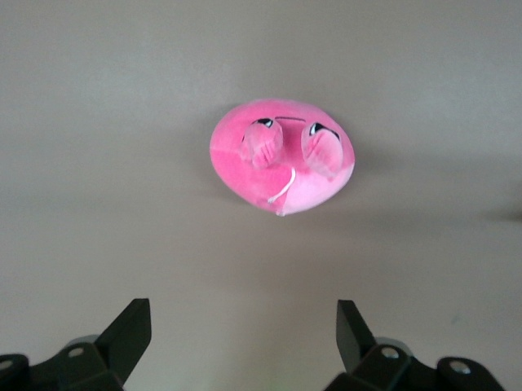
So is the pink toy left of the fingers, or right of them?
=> right
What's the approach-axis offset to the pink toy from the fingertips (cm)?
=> 17.7 centimetres
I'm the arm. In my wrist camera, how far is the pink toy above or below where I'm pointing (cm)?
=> up by 9.6 centimetres
